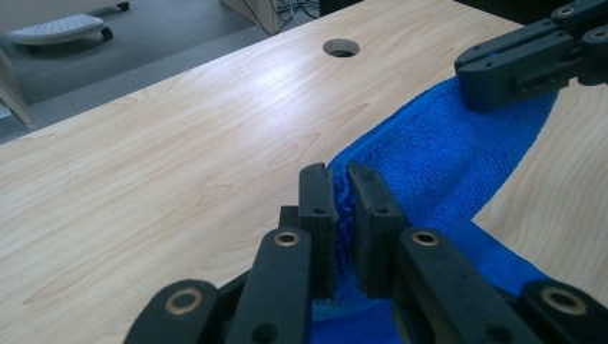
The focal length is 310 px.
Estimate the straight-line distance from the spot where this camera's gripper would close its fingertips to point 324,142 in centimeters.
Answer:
18.9

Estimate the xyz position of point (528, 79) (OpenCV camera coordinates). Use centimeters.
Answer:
(9.1, -3.8, 12.5)

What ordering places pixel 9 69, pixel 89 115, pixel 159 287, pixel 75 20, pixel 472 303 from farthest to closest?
1. pixel 75 20
2. pixel 9 69
3. pixel 89 115
4. pixel 159 287
5. pixel 472 303

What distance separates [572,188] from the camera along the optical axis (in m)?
0.264

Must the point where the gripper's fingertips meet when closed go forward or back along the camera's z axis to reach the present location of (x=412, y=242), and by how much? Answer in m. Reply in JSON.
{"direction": "back", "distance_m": 0.047}

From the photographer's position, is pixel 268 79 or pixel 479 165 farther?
pixel 268 79

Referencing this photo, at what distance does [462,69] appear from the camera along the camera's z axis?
136mm

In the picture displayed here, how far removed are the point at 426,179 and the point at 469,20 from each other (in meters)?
0.466

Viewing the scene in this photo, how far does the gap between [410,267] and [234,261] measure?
0.182 m

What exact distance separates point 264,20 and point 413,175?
1.745 metres

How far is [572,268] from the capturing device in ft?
0.717

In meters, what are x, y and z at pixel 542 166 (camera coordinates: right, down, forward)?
(0.215, -0.005, 0.279)

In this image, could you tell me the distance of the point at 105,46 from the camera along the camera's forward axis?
1.534 metres

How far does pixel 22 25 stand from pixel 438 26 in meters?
1.300

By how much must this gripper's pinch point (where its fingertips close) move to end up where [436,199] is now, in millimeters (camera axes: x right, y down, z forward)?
(41, 3, 6)

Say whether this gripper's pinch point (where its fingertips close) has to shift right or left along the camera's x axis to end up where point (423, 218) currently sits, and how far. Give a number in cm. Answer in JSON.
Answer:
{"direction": "right", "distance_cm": 3.6}

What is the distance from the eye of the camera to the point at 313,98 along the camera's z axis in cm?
34.3

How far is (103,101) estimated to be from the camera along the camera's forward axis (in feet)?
4.144

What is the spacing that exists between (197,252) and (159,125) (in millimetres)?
155

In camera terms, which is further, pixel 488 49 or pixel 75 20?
pixel 75 20

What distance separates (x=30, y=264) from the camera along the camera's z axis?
221mm

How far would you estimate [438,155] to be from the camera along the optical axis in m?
0.117

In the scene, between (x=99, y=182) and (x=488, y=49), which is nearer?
(x=488, y=49)

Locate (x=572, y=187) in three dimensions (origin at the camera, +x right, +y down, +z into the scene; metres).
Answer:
(0.230, 0.013, 0.265)

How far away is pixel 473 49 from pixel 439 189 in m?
0.074

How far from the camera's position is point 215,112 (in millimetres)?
328

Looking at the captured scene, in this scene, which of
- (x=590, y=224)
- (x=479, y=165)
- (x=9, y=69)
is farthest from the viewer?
(x=9, y=69)
